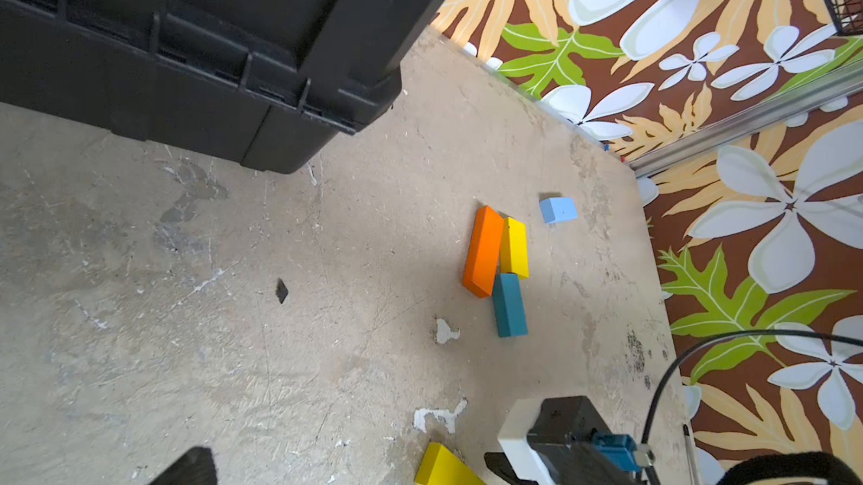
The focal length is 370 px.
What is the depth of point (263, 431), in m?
0.22
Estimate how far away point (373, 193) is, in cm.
31.5
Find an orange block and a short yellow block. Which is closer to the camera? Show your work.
Orange block: at (483, 254), depth ~ 36.2 cm
Short yellow block: at (448, 479), depth ~ 27.3 cm
Compare the depths: 27.3 < 36.2
Closer: short yellow block
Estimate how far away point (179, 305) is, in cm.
21.0
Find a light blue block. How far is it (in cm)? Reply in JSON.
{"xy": [559, 208], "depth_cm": 47.3}
